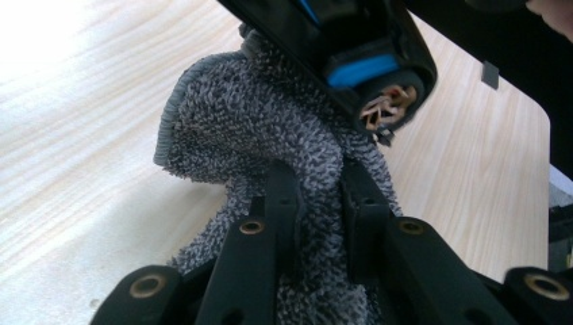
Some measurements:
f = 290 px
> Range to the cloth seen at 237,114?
Maybe 3.6 in.
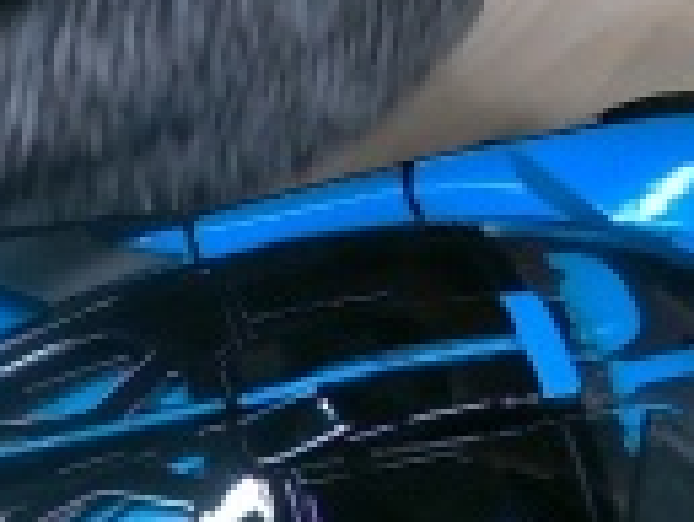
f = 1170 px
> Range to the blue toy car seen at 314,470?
Maybe 4.2 in.
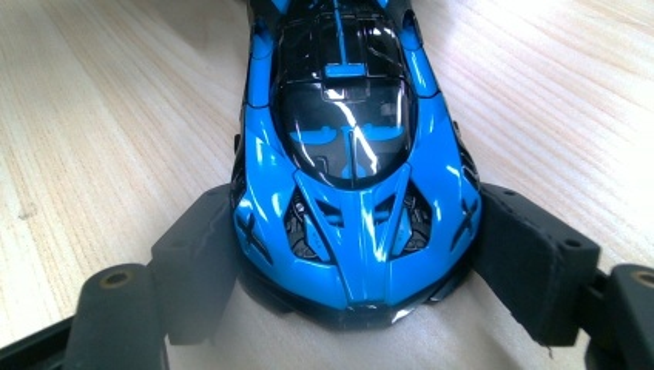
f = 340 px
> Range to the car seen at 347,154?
Maybe 3.2 in.
